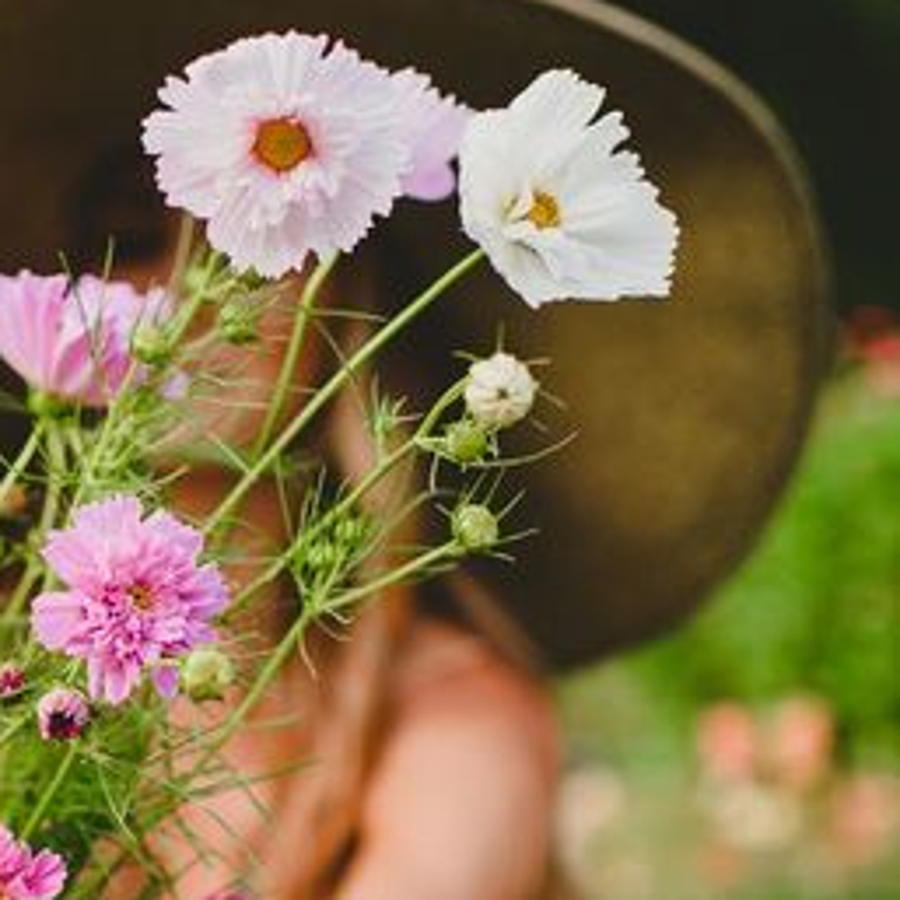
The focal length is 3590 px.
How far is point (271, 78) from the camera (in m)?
0.94
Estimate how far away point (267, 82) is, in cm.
94.3
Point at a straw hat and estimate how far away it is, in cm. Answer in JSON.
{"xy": [68, 169], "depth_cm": 161.2}
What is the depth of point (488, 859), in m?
1.52
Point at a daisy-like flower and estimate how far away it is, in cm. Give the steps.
Location: (285, 148)
Edges: (152, 155), (414, 138)
Size in pixels = sqrt((414 - 152)**2 + (155 - 138)**2) = 263 px
Physical size ~ 6.9 cm
Distance = focal length * physical size / size in pixels = 3590 * 6.9 / 263 = 94.2 cm
